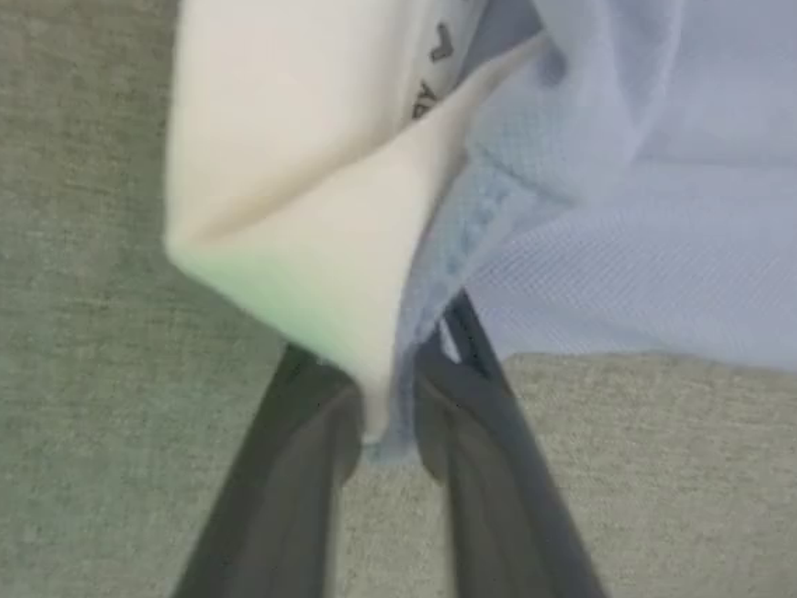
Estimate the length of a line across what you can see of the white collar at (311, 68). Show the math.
Actual size ≈ 4.2 cm
Endpoints: (176, 37), (474, 106)
Size in pixels = √((474 − 176)² + (106 − 37)²) = 306 px
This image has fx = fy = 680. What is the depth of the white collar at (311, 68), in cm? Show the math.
Distance from the camera = focal length × actual size ÷ size in pixels = 680 × 4.2 ÷ 306 = 9.3 cm
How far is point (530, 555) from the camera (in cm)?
6.1
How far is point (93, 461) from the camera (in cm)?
11.6
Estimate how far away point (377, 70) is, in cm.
9.8
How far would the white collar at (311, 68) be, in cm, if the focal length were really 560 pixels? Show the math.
Distance from the camera = focal length × actual size ÷ size in pixels = 560 × 4.2 ÷ 306 = 7.7 cm
